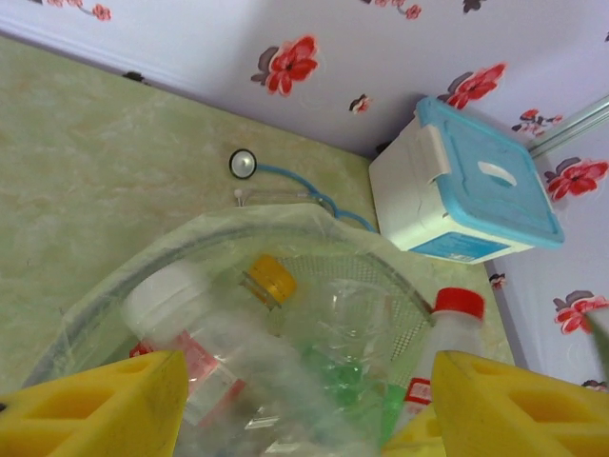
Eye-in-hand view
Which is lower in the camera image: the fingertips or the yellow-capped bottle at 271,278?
The fingertips.

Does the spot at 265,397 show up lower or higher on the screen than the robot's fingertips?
Lower.

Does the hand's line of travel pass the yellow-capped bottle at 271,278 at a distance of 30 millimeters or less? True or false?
False.

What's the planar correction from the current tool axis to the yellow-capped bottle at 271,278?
23 millimeters to the left; 64 millimeters down.

